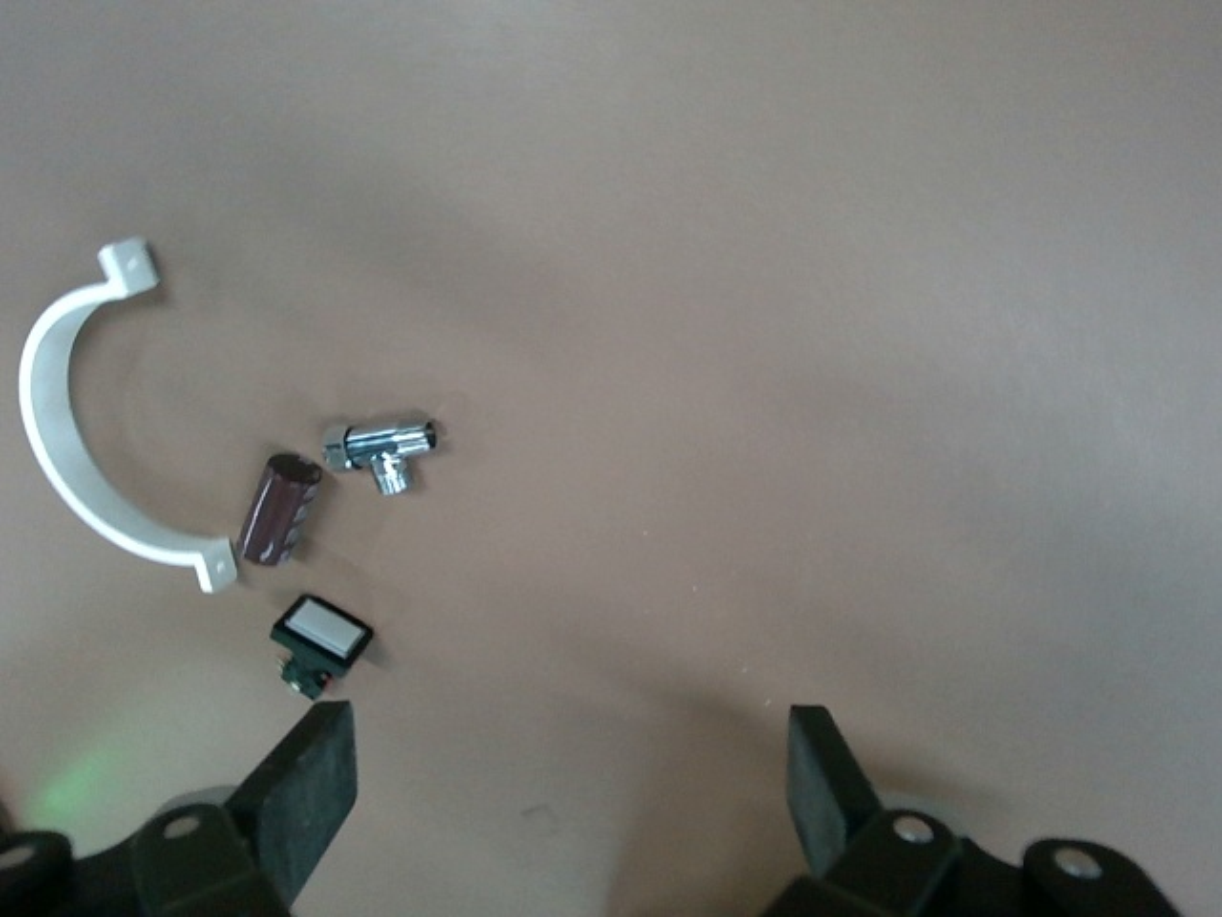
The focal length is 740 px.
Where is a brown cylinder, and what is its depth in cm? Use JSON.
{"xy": [279, 509], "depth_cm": 40.8}
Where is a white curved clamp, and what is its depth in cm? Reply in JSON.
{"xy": [67, 451], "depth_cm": 42.9}
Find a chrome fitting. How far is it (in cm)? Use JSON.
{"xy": [386, 451], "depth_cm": 39.3}
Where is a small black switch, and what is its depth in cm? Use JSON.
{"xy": [319, 637], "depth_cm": 43.1}
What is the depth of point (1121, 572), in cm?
37.6
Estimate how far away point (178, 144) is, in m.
0.37
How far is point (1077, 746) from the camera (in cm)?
41.2
